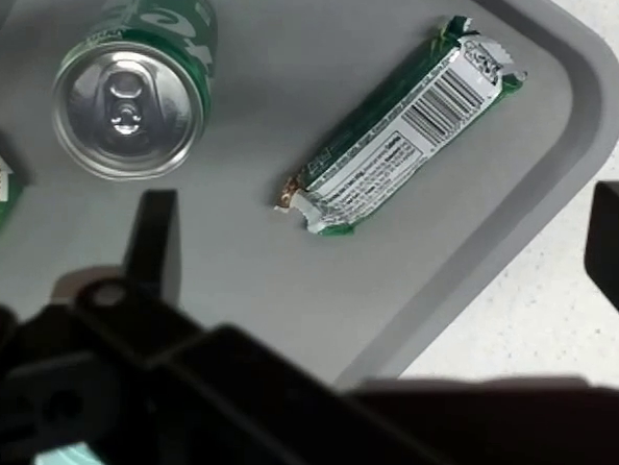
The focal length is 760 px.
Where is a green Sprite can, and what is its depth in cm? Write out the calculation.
Pixel: (134, 72)
Edge pixels: (60, 68), (210, 82)
Size in the image = √((210 − 60)² + (82 − 68)²) = 151 px
Actual size ≈ 5.3 cm
Distance = focal length × actual size ÷ size in the image = 760 × 5.3 ÷ 151 = 26.7 cm
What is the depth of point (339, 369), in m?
0.46
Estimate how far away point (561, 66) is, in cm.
37.3
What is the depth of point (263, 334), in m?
0.45
